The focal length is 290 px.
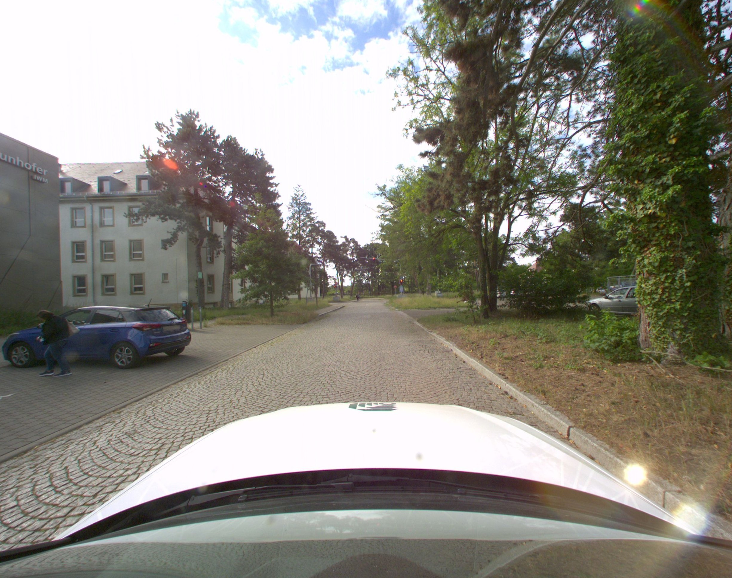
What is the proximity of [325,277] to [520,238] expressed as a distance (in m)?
53.0

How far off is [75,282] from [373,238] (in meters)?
33.3

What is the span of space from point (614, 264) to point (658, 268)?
1.74 feet

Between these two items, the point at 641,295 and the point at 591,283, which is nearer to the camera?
the point at 641,295

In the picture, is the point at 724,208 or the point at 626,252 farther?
the point at 724,208

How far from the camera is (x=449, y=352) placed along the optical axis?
742cm

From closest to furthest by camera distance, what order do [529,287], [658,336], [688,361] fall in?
[688,361] → [658,336] → [529,287]

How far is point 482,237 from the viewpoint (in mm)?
14332

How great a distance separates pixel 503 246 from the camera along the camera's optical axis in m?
14.4

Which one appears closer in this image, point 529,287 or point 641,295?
point 641,295

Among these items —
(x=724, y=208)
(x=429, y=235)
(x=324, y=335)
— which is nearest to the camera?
(x=724, y=208)

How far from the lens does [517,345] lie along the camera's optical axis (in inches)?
251

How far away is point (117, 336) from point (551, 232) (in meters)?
13.8

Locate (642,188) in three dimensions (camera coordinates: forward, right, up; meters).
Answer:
(4.10, 3.93, 1.41)

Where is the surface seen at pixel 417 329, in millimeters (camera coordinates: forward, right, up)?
(12437, 2186, -1729)

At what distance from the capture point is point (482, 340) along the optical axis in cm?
748

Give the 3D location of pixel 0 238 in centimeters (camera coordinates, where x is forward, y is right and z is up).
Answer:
(1497, -1867, 256)

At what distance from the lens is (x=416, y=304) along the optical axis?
89.5 feet

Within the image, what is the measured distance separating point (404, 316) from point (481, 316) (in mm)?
6679

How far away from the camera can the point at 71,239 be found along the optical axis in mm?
29955

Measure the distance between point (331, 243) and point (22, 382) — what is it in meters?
65.2

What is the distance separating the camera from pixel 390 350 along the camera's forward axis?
7599 millimetres

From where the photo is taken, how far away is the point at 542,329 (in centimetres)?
743
